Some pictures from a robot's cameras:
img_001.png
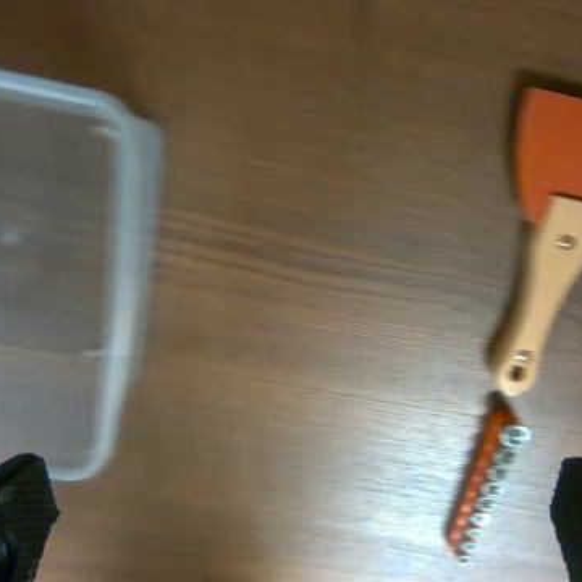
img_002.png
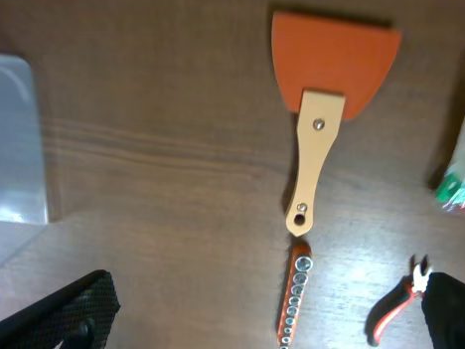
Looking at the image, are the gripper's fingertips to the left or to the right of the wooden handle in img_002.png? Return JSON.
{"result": "left"}
